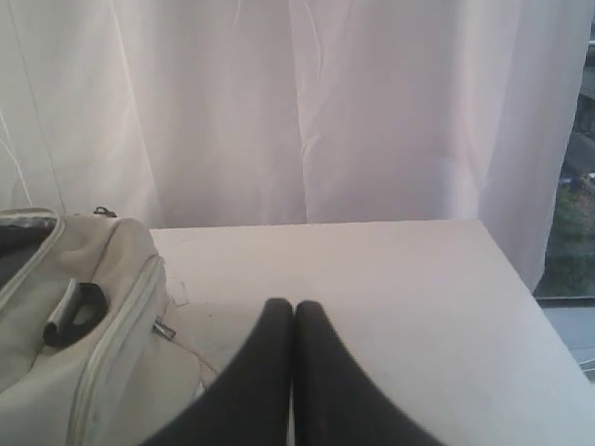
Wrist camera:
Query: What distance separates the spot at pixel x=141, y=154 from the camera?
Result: Around 76.9 centimeters
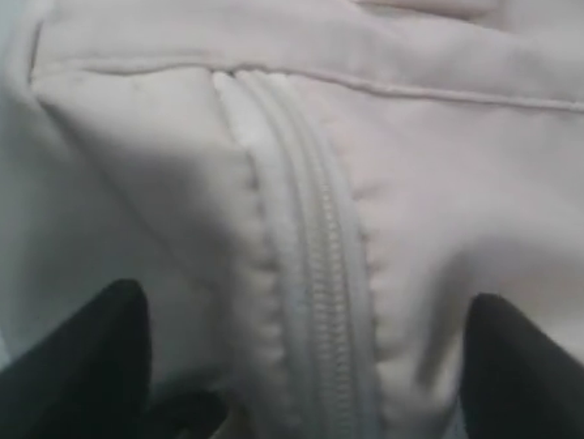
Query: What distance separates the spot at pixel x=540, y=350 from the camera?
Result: Around 9.6 centimeters
